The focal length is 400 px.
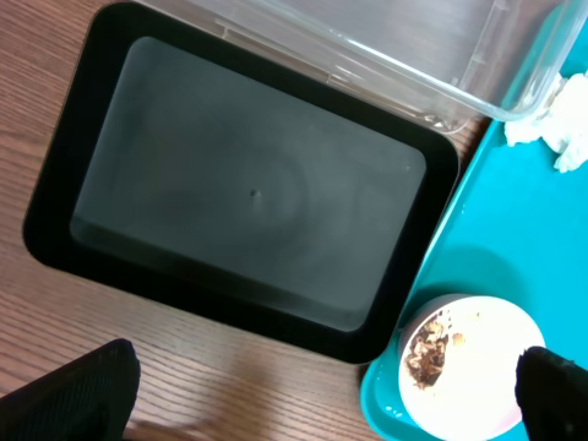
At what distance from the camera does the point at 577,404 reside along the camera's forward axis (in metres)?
0.069

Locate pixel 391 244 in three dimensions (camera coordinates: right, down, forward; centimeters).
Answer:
(8.1, 2.0, 32.5)

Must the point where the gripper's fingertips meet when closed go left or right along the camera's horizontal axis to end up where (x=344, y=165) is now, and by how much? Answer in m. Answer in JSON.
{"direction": "right", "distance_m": 0.033}

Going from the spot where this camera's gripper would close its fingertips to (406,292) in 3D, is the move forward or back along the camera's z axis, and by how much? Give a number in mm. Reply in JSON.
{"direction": "forward", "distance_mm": 212}

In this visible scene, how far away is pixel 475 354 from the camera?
1.066 feet

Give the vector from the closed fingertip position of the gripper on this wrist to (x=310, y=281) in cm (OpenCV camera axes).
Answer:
(0.6, 1.6, 23.1)

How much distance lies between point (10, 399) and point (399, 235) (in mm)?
290

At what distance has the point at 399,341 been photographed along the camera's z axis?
321 mm

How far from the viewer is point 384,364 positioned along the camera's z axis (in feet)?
1.101

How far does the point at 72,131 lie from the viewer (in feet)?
0.926

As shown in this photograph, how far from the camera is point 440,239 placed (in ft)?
1.072

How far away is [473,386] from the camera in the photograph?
1.070ft

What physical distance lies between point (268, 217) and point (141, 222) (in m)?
0.097

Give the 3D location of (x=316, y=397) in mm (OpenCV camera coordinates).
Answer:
(20, 151, 338)

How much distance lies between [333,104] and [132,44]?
0.153 metres

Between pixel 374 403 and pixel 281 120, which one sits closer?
pixel 281 120

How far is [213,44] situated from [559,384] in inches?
11.41

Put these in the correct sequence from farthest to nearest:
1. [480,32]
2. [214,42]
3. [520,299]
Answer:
1. [520,299]
2. [480,32]
3. [214,42]

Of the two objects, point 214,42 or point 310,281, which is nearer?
point 214,42

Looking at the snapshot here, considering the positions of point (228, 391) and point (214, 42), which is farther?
point (228, 391)

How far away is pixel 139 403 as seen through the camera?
0.333 metres

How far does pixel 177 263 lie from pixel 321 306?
4.74 inches

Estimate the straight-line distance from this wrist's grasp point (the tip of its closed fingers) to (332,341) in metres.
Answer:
0.239

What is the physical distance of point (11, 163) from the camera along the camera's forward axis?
0.310 meters

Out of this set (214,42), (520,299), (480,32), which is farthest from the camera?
(520,299)

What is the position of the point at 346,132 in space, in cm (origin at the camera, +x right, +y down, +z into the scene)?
(4.2, -6.9, 31.4)

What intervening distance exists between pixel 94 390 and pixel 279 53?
279mm
